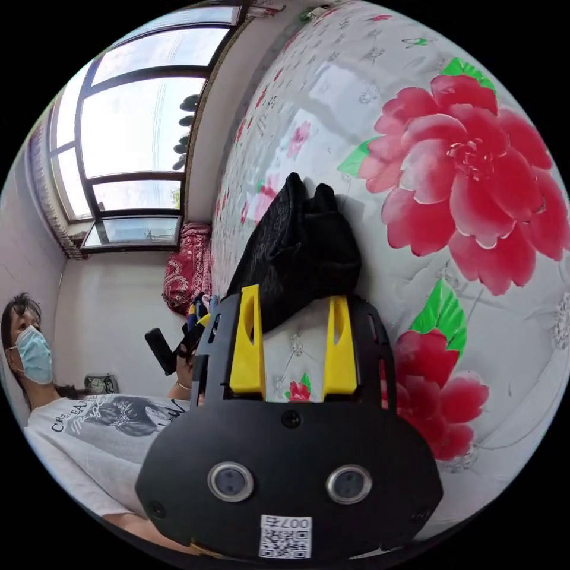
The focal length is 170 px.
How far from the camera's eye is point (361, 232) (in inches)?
5.01

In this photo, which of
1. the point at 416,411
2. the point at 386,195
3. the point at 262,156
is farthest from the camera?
the point at 262,156

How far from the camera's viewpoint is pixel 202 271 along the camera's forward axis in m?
1.544

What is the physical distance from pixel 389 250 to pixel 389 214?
0.089 ft

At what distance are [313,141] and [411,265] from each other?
21.1cm

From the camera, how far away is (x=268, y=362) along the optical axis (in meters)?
0.284

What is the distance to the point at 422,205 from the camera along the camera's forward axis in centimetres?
8.0

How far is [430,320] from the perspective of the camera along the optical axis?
0.261 feet

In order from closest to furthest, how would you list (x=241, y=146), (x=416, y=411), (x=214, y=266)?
1. (x=416, y=411)
2. (x=241, y=146)
3. (x=214, y=266)

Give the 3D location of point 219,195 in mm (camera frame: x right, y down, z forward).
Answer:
(-550, -785, 1186)

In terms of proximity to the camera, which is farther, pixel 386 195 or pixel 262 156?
pixel 262 156

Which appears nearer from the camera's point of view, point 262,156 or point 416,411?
point 416,411

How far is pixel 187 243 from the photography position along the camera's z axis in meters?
1.572

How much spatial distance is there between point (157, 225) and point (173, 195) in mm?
394

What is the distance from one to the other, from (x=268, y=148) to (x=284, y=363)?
460 millimetres

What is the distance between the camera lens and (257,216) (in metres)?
0.348

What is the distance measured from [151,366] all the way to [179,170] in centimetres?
205.3

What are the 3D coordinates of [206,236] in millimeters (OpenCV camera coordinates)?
(-873, -600, 1641)

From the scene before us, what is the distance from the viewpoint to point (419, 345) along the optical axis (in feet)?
0.277

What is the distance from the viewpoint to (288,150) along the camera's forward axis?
23.3cm

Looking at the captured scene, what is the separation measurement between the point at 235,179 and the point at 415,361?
86.7cm

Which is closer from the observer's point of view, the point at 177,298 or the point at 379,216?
the point at 379,216

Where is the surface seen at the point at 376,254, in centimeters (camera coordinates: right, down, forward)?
(6.8, -2.8, 11.6)
